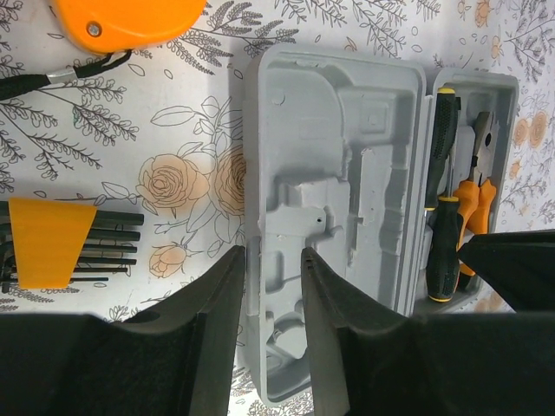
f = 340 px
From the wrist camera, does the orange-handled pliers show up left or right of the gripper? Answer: right
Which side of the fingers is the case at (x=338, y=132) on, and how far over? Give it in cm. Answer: right 3.9 cm
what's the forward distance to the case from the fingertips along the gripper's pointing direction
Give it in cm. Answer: roughly 8.1 cm
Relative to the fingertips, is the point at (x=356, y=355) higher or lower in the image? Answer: lower
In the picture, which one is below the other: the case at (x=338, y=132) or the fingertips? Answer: the fingertips
